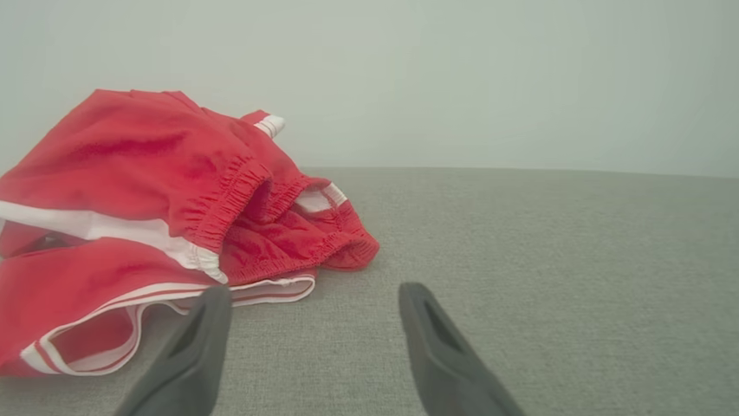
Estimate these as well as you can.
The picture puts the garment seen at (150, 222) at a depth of 10.1 inches.
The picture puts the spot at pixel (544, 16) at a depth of 25.3 inches.
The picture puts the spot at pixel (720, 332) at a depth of 11.3 inches.
